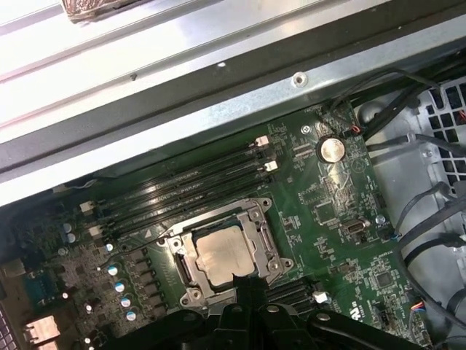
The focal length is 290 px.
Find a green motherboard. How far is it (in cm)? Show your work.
Position in the image: (105, 255)
Endpoints: (75, 310), (388, 214)
Span in the image = √((388 − 75)² + (310 − 214)²) = 327 px
True span ≈ 28.5 cm
Depth = focal length × true span ÷ span in the image = 290 × 28.5 ÷ 327 = 25.3 cm
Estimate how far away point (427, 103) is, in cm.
24.7
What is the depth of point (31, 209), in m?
0.234
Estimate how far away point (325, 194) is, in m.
0.248
